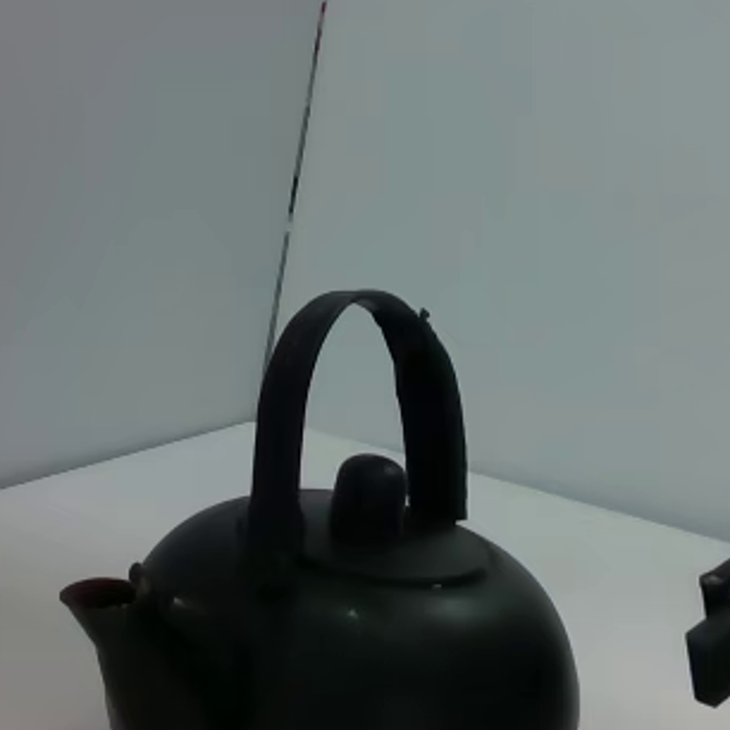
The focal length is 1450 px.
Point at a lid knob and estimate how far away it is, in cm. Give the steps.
Pixel: (368, 490)
Edges: (363, 548), (374, 455)
Size in pixels = √((374 − 363)² + (548 − 455)²) = 94 px
Physical size ≈ 2.6 cm
Distance = focal length × physical size ÷ size in pixels = 1450 × 2.6 ÷ 94 = 40.1 cm
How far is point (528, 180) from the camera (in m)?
0.851
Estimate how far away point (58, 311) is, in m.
0.711
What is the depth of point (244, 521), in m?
0.399
